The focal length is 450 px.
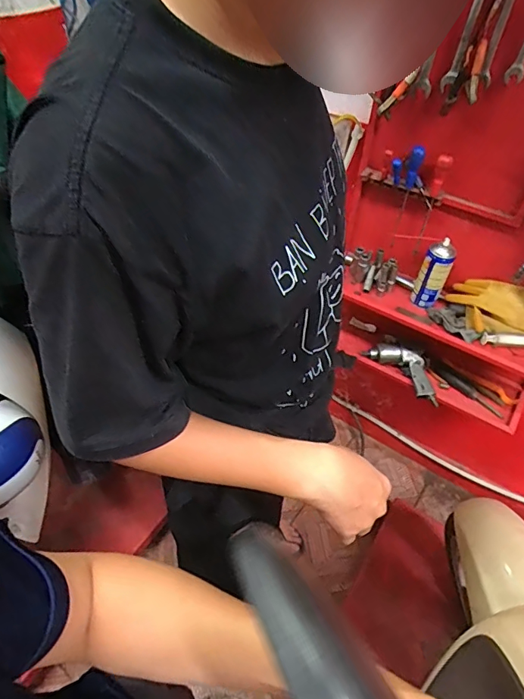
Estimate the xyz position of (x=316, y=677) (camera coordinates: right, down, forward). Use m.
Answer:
(0.025, 0.149, 0.206)

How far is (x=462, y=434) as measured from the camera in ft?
4.954

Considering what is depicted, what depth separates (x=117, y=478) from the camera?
46.91 inches

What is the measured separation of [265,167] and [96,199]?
0.199m

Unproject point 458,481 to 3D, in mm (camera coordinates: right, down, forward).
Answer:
(668, 449, 1538)

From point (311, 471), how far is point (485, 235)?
0.851 m

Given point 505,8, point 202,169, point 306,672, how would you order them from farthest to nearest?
point 505,8 → point 202,169 → point 306,672

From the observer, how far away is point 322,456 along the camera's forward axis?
1.444 ft

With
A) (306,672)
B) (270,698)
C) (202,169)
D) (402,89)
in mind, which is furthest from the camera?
(270,698)

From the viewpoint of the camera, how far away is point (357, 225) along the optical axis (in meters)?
1.175

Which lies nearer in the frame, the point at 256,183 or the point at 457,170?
the point at 256,183

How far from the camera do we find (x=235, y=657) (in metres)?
0.326

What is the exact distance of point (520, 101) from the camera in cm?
83.9

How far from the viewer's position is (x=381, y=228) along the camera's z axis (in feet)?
3.769

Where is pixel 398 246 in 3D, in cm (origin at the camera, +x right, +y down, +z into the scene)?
(34.5, -25.9, 114.3)

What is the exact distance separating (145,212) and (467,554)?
2.708ft

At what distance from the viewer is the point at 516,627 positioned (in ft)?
1.727

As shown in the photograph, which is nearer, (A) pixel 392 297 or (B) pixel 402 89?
(B) pixel 402 89

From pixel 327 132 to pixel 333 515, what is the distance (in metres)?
0.389

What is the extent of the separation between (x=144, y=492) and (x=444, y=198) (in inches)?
40.99

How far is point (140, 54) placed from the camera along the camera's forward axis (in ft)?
1.059

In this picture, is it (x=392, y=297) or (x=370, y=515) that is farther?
(x=392, y=297)

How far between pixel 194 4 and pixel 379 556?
141.7 centimetres
